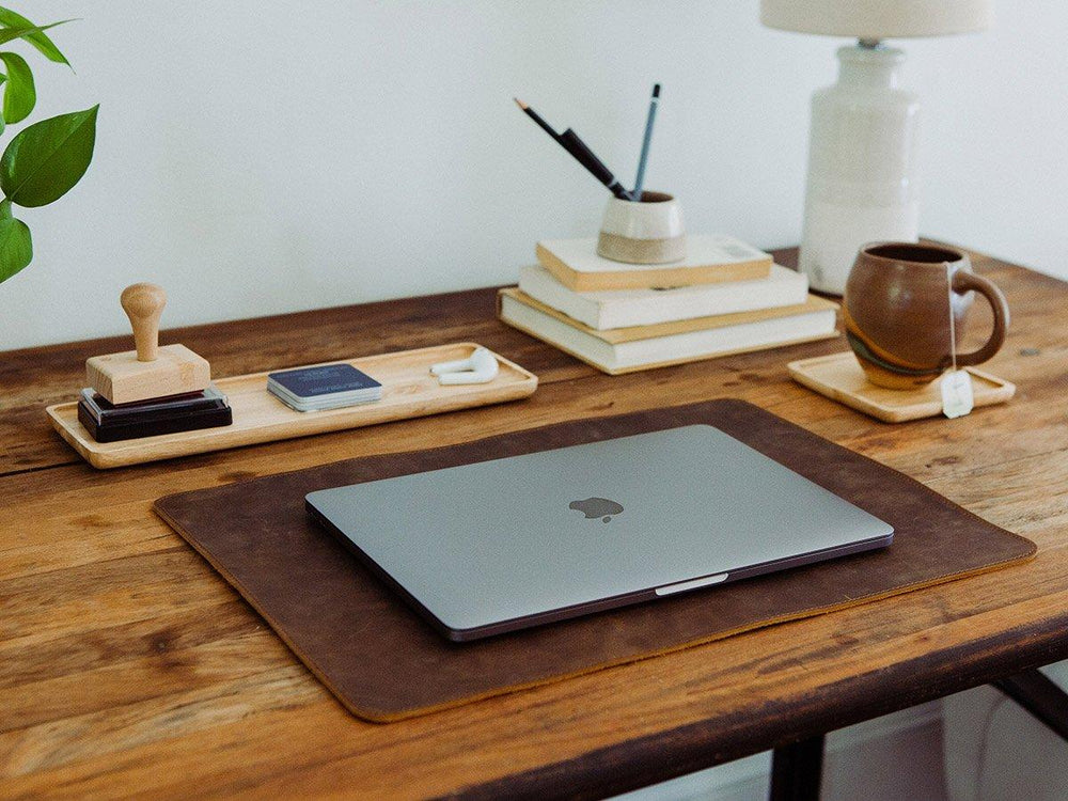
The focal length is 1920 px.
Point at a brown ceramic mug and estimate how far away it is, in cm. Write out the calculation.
Location: (914, 311)
Opposite edges: (844, 317), (1006, 304)
Apparent size = sqrt((1006 - 844)^2 + (317 - 304)^2) = 163 px
Physical size ≈ 11.8 cm
Depth = focal length * physical size / apparent size = 1920 * 11.8 / 163 = 139.0 cm
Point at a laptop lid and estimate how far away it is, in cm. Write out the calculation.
Location: (589, 528)
Opposite edges: (341, 540), (892, 528)
Apparent size = sqrt((892 - 341)^2 + (540 - 528)^2) = 551 px
Physical size ≈ 33.6 cm
Depth = focal length * physical size / apparent size = 1920 * 33.6 / 551 = 117.1 cm
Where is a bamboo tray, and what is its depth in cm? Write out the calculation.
Location: (288, 423)
Opposite edges: (71, 444), (536, 376)
Apparent size = sqrt((536 - 71)^2 + (444 - 376)^2) = 470 px
Physical size ≈ 33.3 cm
Depth = focal length * physical size / apparent size = 1920 * 33.3 / 470 = 136.0 cm
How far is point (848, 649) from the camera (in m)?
1.081
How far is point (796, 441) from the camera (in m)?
1.331
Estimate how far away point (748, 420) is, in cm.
136.6
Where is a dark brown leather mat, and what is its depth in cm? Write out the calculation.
Location: (507, 662)
Opposite edges: (245, 592), (1026, 540)
Apparent size = sqrt((1026 - 245)^2 + (592 - 540)^2) = 783 px
Physical size ≈ 46.2 cm
Depth = focal length * physical size / apparent size = 1920 * 46.2 / 783 = 113.3 cm
